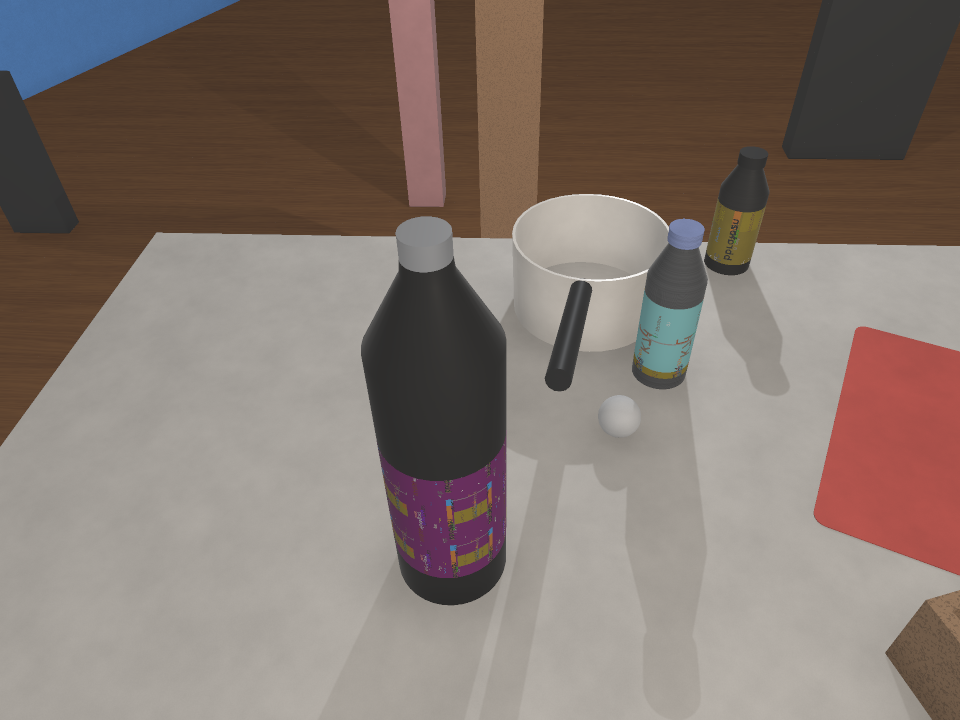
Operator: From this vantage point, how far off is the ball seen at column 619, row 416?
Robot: 65cm.
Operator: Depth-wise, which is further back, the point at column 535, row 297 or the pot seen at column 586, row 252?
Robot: The pot seen at column 586, row 252.
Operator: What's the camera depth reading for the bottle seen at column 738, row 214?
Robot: 81cm.
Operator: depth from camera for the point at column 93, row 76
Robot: 344cm.
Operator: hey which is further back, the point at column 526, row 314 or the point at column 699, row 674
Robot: The point at column 526, row 314.
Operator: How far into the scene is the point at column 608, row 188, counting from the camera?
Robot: 254cm.
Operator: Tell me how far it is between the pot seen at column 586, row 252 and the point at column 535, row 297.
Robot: 16cm.
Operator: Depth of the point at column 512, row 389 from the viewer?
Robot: 73cm.
